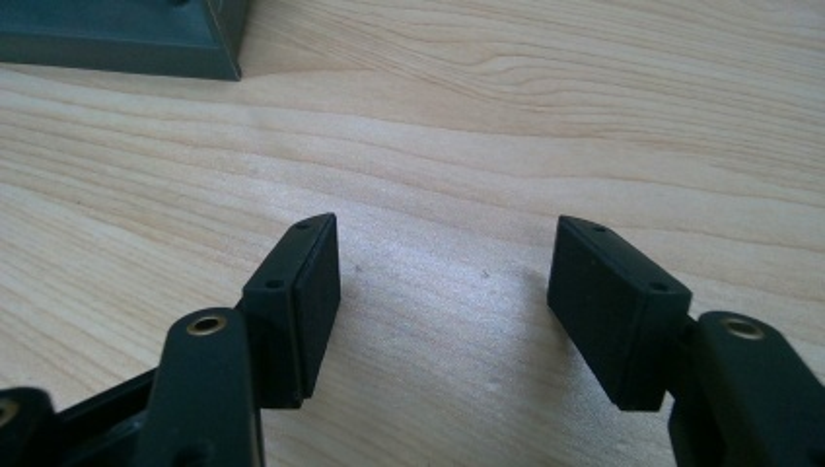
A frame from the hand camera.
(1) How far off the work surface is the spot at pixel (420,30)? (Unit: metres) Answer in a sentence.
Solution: Measured up from the work surface, the spot at pixel (420,30) is at 0.000 metres.
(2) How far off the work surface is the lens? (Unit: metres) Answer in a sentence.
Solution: The lens's height over the work surface is 0.103 metres.
